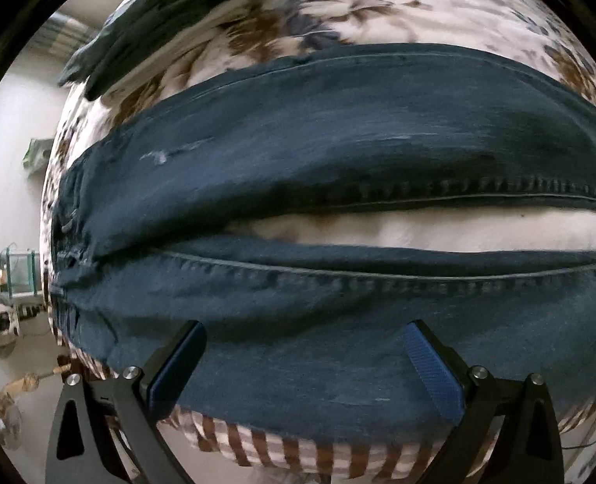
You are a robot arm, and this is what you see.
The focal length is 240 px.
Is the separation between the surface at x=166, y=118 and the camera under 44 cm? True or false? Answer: true
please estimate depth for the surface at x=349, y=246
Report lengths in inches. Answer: 5.0 in
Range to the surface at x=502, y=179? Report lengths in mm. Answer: 95 mm
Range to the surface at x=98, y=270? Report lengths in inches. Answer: 7.9 in
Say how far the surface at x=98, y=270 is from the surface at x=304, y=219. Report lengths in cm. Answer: 24.1 cm
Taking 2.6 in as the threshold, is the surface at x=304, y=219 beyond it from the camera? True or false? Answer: true
